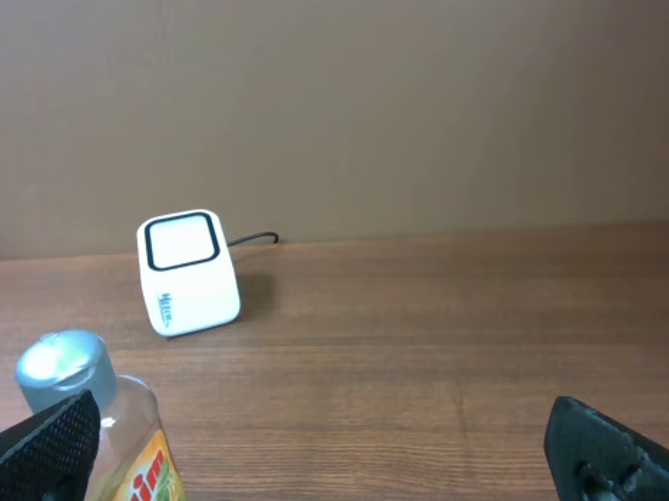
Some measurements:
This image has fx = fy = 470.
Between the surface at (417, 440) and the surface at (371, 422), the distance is 35 millimetres.
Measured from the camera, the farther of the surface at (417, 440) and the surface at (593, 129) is the surface at (593, 129).
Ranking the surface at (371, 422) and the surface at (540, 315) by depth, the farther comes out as the surface at (540, 315).
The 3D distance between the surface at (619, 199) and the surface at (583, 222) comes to 48 millimetres.
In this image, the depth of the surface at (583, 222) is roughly 601 millimetres.
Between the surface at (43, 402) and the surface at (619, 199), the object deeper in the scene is the surface at (619, 199).
